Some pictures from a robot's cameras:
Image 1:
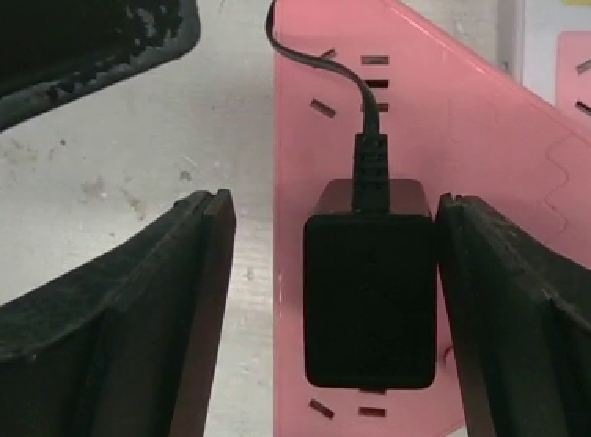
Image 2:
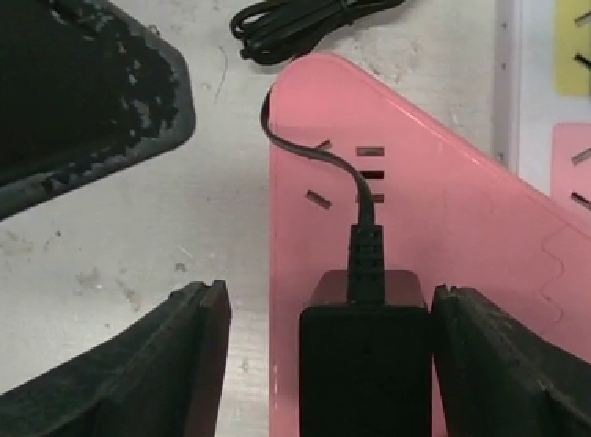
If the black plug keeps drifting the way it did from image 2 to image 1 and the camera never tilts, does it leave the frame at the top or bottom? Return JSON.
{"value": "top"}

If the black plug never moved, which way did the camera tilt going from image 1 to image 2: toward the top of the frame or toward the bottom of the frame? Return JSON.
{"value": "toward the top of the frame"}

